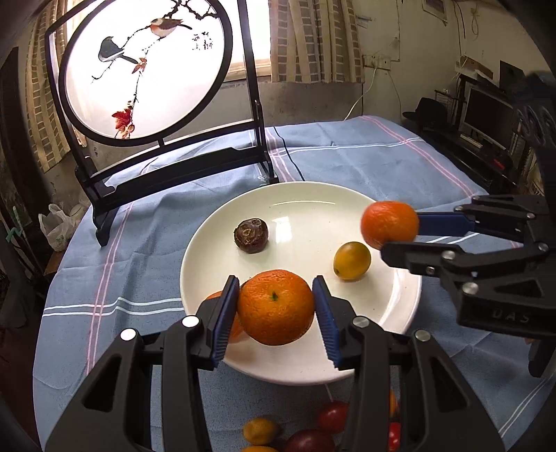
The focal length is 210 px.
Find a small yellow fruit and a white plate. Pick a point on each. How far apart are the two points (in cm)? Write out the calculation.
Small yellow fruit: at (352, 259), depth ≈ 19.5 cm
White plate: at (309, 218), depth ≈ 28.5 cm
Offset in the image plane ≈ 5.1 cm
Depth offset = 28.5 - 19.5 = 9.0 cm
Straight-line distance = √(offset in the image plane² + depth offset²) = √(5.1² + 9.0²) = 10.3 cm
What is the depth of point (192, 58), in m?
0.23
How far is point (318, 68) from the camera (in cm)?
68.0
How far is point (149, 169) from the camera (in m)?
0.46
